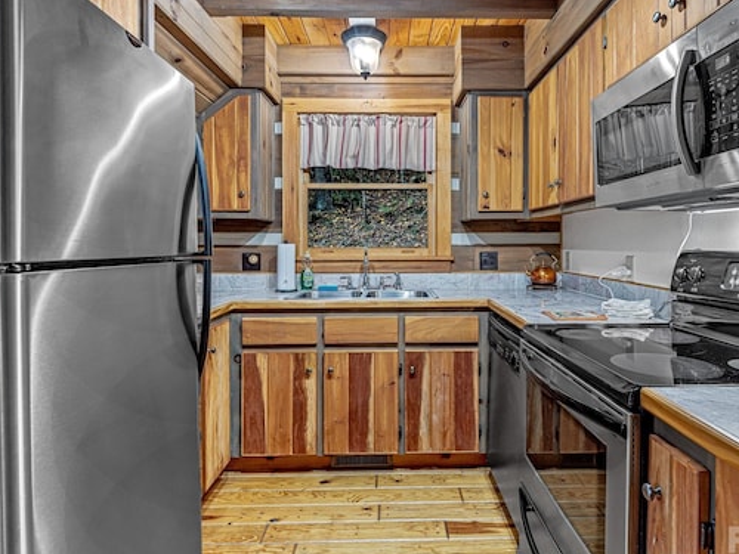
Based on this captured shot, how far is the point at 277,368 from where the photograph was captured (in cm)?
279

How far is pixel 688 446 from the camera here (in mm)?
877

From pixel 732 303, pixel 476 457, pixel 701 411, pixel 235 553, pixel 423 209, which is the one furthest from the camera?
pixel 423 209

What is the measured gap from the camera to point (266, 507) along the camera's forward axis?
8.16 feet

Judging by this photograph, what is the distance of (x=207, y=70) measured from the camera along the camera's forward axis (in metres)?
2.76

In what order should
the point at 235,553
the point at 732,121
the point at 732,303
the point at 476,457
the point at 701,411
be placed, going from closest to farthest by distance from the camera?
the point at 701,411 < the point at 732,121 < the point at 732,303 < the point at 235,553 < the point at 476,457

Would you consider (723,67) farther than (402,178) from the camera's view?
No

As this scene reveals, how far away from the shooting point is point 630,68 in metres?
1.73

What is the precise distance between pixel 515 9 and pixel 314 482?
2513 millimetres

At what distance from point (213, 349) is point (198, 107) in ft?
4.55

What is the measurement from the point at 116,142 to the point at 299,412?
1910 millimetres

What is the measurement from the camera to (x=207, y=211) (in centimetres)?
159

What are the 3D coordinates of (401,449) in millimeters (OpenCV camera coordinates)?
(166, 880, 2785)

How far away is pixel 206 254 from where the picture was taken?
5.29 ft

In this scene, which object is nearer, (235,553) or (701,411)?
(701,411)

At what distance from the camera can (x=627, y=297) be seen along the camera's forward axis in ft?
7.76

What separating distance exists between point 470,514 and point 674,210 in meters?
1.50

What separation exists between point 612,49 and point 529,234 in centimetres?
160

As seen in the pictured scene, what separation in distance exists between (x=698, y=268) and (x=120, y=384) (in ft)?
5.54

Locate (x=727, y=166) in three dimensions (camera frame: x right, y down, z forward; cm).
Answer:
(78, -24, 112)

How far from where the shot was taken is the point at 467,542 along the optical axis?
2.12 m

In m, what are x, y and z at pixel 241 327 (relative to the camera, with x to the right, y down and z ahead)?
(-0.64, 0.25, 2.80)

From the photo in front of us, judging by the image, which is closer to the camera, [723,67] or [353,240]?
[723,67]
